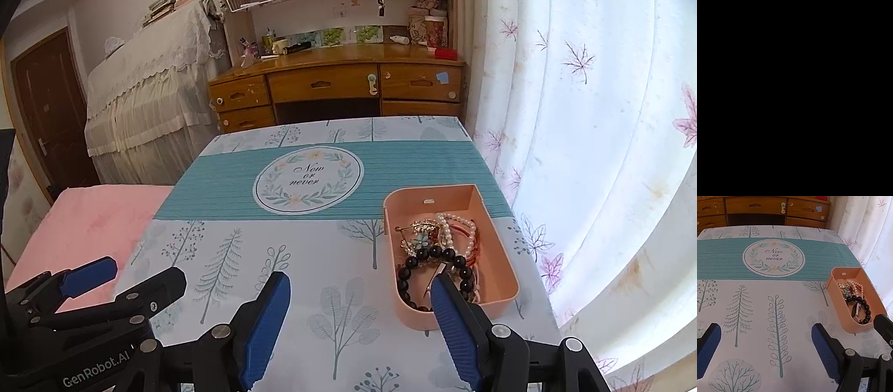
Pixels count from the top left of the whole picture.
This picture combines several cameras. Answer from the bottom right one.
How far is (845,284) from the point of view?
1.283ft

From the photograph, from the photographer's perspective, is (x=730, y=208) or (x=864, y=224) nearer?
(x=864, y=224)

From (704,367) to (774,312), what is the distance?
0.24 m

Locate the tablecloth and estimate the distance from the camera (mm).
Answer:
(748, 301), 310 mm

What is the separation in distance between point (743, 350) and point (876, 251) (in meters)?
0.59

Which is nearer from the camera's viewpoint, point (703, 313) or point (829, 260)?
point (703, 313)

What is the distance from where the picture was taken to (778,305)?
1.051 ft

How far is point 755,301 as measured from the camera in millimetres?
316

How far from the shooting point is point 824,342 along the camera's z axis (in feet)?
0.32

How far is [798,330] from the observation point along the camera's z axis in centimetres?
29.1

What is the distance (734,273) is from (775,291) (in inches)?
5.14

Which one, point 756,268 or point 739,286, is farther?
point 756,268

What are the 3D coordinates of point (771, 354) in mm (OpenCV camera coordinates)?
(-43, 119, 249)

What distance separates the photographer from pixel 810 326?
30.2 centimetres

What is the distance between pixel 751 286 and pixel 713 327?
0.840 ft

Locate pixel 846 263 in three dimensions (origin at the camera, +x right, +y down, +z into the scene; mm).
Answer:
(194, -107, 479)

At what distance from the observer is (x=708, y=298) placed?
0.955 ft

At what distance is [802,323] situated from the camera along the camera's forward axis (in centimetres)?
30.4
